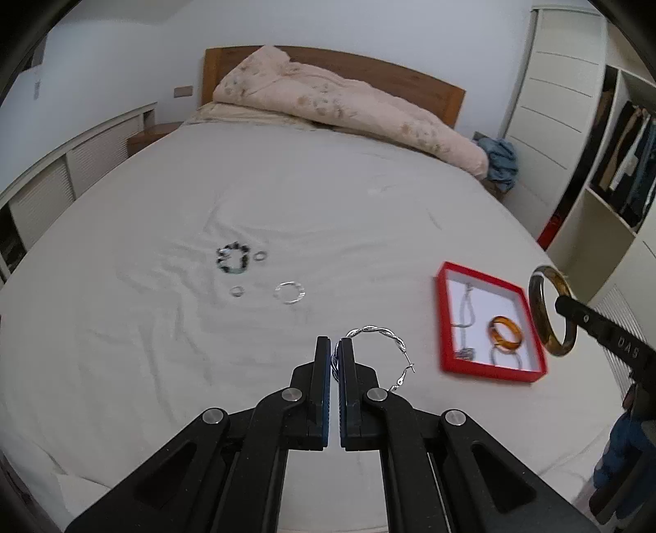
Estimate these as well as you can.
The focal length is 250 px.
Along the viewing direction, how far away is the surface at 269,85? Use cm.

~104.8 cm

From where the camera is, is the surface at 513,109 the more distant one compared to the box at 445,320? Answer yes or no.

yes

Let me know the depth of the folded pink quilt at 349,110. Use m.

~1.075 m

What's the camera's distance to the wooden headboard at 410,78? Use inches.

~48.5 in

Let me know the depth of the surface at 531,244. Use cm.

~73.0 cm

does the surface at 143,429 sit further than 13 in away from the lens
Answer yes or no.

no

